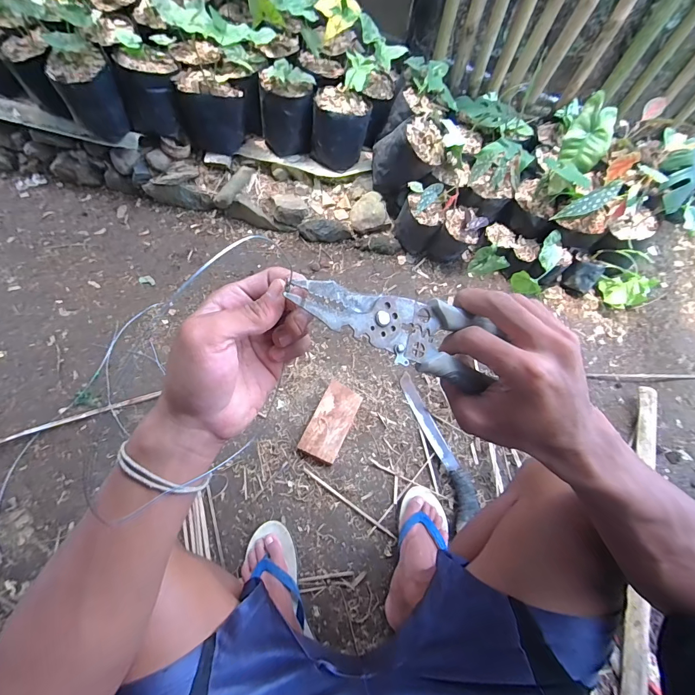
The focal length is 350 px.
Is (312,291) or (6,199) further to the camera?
(6,199)

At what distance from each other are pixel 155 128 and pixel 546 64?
1251mm

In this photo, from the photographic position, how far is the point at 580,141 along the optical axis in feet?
3.109

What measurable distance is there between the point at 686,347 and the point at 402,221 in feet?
2.868

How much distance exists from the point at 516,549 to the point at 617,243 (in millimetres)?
1021

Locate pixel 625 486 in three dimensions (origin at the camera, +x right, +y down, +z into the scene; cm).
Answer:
(20.6, 10.3, 26.0)

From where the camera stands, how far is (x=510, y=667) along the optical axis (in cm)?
35.5

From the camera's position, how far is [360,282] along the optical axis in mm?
1093

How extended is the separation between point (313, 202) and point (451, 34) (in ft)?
2.329

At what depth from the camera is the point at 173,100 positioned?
3.248ft

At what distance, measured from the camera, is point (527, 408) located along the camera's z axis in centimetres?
23.5

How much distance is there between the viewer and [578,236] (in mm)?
1057

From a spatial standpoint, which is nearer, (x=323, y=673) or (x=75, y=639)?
(x=75, y=639)

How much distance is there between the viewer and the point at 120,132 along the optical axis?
39.84 inches

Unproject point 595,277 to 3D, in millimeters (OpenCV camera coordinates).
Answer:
(758, -213, 1072)

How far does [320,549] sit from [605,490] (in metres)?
0.598

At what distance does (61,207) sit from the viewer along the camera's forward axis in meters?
1.140

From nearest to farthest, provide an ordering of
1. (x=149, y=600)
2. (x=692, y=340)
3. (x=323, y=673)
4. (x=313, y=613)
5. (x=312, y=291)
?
(x=312, y=291) < (x=149, y=600) < (x=323, y=673) < (x=313, y=613) < (x=692, y=340)

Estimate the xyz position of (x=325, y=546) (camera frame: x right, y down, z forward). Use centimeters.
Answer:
(-4.5, 40.5, 71.5)

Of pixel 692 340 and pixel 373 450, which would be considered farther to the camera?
pixel 692 340

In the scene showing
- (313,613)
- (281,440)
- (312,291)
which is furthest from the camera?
(281,440)

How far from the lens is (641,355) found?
1.010 metres

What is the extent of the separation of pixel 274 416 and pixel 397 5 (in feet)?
4.600
